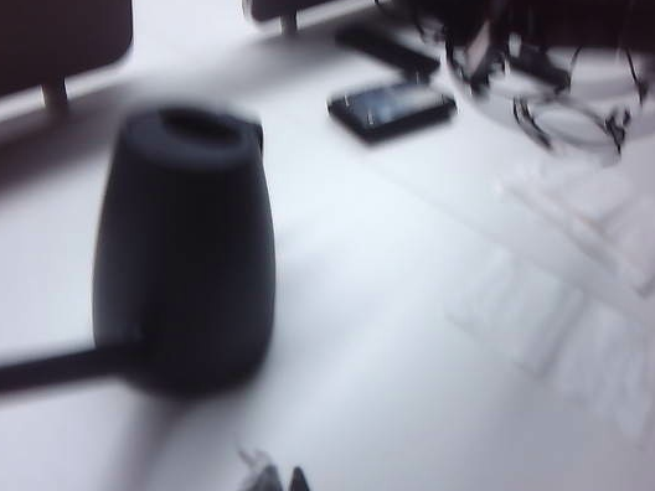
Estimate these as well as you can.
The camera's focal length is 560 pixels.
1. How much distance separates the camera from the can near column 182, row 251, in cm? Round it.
Depth: 35 cm.
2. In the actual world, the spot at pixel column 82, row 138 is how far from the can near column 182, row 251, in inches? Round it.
Straight line: 13 in.
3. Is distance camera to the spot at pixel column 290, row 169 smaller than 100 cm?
yep
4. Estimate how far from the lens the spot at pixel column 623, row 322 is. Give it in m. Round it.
Around 0.54 m.
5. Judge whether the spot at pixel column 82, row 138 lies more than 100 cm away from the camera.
nope
